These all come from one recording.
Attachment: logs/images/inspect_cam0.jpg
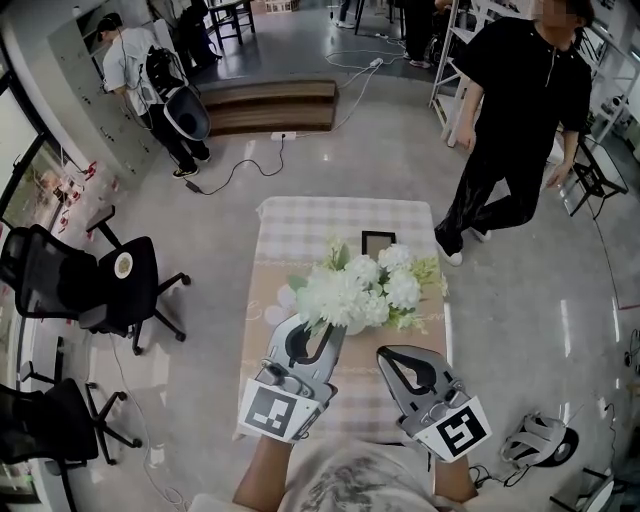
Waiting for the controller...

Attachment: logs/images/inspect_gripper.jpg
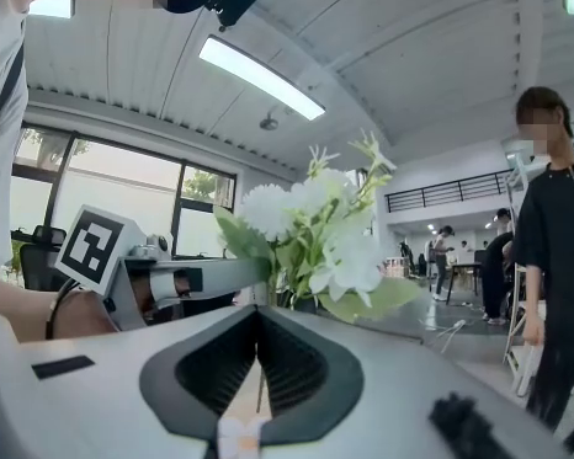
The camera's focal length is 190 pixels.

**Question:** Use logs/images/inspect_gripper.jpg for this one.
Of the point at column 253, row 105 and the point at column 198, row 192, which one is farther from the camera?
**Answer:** point at column 198, row 192

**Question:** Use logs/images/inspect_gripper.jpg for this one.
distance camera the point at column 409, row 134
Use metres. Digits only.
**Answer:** 2.22

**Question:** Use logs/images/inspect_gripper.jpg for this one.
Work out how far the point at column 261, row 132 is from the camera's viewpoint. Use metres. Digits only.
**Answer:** 2.42

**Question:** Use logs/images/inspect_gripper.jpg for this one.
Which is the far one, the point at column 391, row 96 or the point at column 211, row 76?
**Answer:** point at column 391, row 96

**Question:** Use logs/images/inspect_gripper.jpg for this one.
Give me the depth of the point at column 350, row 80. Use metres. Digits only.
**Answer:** 1.52

